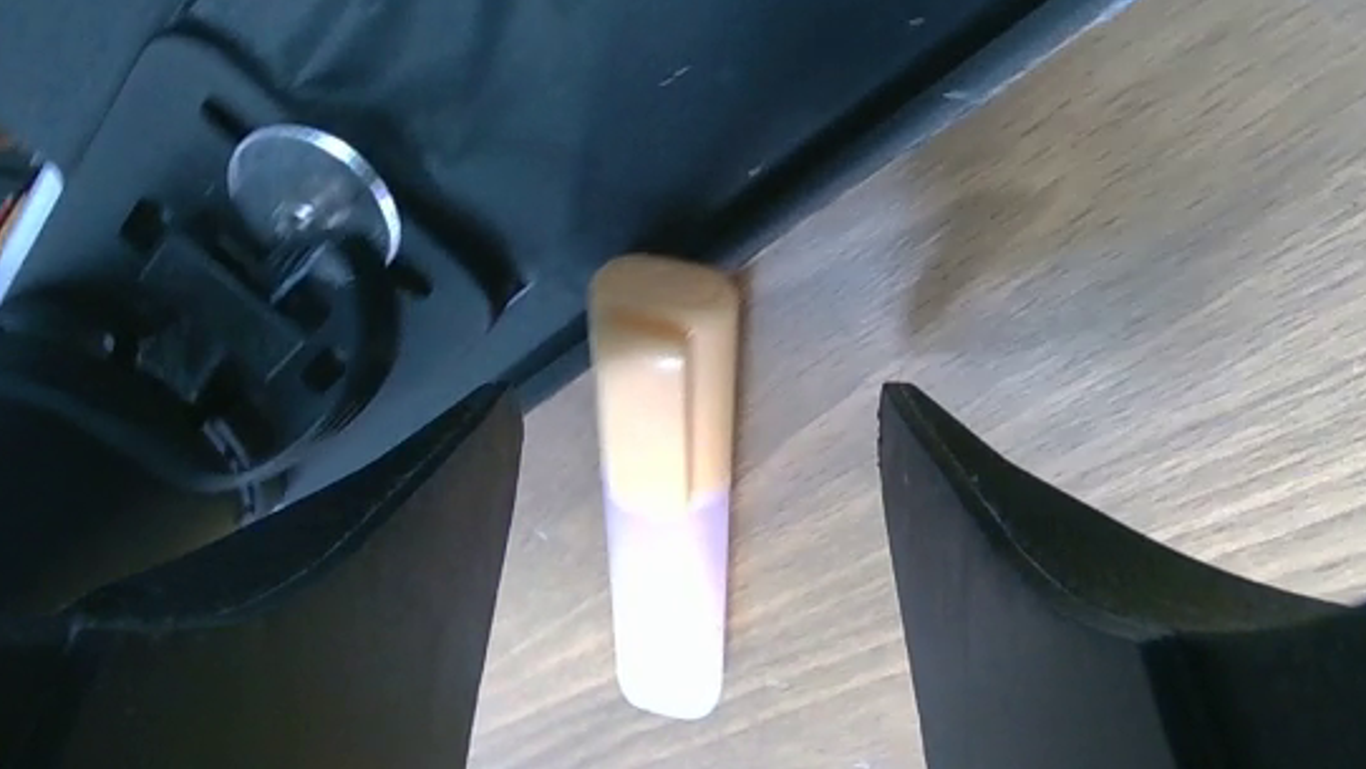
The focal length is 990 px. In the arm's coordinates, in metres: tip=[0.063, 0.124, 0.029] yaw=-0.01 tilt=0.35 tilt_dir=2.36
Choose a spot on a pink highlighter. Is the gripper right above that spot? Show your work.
Pink highlighter: pixel (664, 318)
Spot straight below the gripper: (709, 368)
Error right in the image ≈ -0.007 m
Error up in the image ≈ 0.009 m
Image right, in the arm's axes = (cos(yaw), sin(yaw)) = (cos(-0.01), sin(-0.01)) = (1.000, -0.010)
Image up, in the arm's axes = (-sin(yaw), cos(yaw)) = (0.010, 1.000)
Move = error right * image right + error up * image up = -0.007 * (1.000, -0.010) + 0.009 * (0.010, 1.000) = (-0.007, 0.009) m
Goal = tip + move = (0.063, 0.124) + (-0.007, 0.009) = (0.056, 0.133) m
Length of the move = sqrt((-0.007)^2 + 0.009^2) = 0.011 m
Lined up (within 0.02 m)? 0.011 < 0.02, so yes
